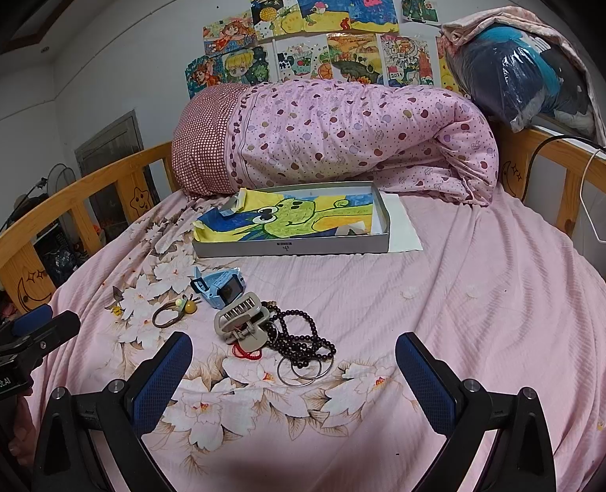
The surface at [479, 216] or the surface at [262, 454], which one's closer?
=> The surface at [262, 454]
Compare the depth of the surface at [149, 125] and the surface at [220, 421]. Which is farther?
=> The surface at [149, 125]
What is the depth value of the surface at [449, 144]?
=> 0.438 m
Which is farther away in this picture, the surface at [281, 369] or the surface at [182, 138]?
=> The surface at [182, 138]
